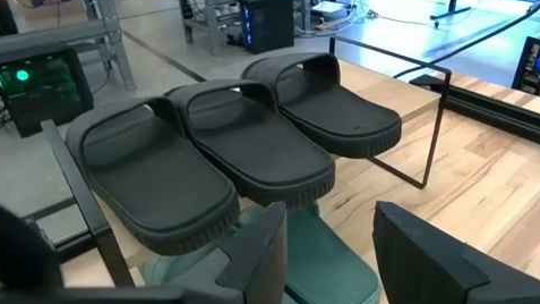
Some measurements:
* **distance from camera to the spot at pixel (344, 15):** 4.16 m
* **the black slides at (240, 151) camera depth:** 0.32 m
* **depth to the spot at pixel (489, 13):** 4.10 m
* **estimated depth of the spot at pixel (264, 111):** 0.38 m
